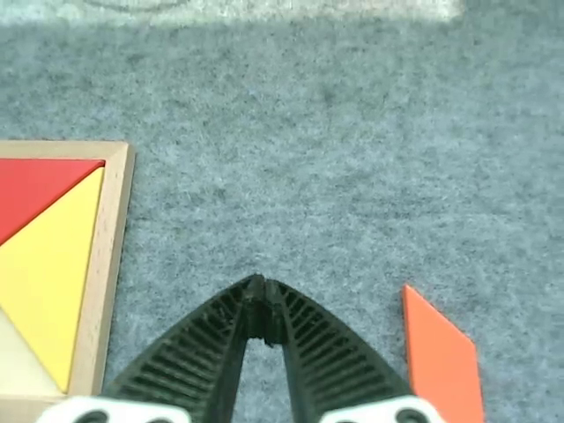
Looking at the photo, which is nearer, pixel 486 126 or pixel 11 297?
pixel 11 297

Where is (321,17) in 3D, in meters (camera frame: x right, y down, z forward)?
(0.015, -0.101, 0.207)

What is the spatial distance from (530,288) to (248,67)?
0.165 metres

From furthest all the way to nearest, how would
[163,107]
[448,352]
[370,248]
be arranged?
[163,107] > [370,248] > [448,352]

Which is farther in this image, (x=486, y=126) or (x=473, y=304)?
(x=486, y=126)

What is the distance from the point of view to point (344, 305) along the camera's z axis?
0.554 feet

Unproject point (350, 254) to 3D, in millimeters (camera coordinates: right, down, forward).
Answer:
(25, 19, 175)

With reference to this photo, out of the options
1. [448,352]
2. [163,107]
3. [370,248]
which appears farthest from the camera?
[163,107]

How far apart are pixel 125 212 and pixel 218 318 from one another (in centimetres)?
10.2

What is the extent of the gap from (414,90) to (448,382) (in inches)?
5.17

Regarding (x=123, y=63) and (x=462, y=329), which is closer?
(x=462, y=329)

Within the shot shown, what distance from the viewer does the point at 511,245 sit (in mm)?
173

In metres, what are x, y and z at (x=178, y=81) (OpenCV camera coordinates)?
(-0.058, -0.065, 0.200)

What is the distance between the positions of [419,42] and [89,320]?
19.9cm

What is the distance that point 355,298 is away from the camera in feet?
0.557

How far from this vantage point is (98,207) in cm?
17.5

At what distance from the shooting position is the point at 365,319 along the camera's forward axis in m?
0.167

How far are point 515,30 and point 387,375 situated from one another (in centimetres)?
19.7

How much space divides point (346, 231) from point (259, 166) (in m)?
0.051

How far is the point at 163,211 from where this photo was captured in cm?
18.3

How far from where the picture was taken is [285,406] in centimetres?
15.9

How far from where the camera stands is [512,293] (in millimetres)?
168

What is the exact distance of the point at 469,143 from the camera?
187 mm
